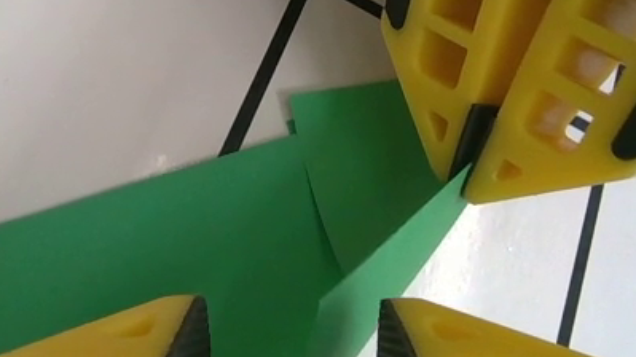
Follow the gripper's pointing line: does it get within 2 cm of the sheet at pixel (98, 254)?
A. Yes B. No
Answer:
B.
